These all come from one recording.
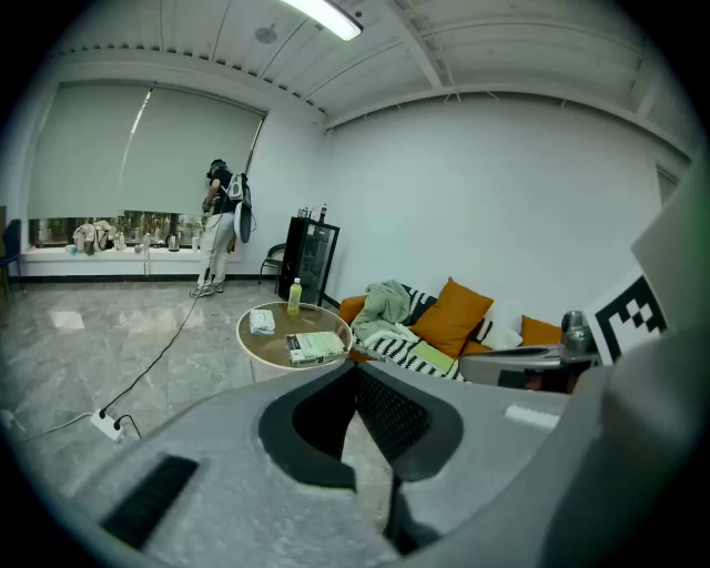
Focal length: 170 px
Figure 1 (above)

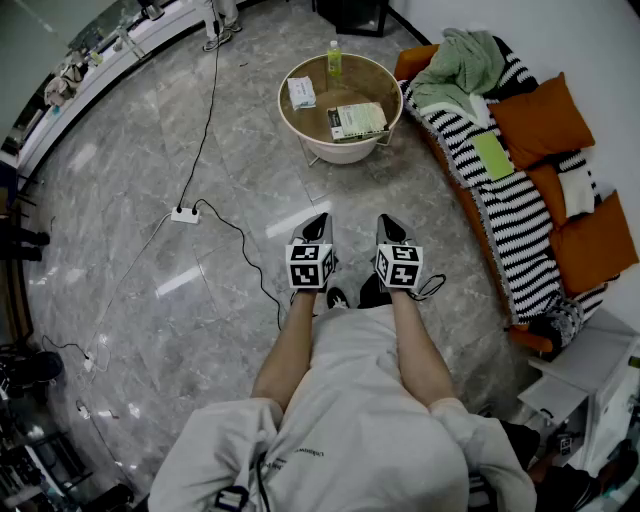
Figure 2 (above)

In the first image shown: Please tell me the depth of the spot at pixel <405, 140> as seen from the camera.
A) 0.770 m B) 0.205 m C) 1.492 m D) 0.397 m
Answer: C
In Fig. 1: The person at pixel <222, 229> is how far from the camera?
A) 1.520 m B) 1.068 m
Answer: A
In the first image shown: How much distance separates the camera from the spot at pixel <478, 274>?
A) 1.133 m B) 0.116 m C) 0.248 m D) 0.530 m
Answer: A
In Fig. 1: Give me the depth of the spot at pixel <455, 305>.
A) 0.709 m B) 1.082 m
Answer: B
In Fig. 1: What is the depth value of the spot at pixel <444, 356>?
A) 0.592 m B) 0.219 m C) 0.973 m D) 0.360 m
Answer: C
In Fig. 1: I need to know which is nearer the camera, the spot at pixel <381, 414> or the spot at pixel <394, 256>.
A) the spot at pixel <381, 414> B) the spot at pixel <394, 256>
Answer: A
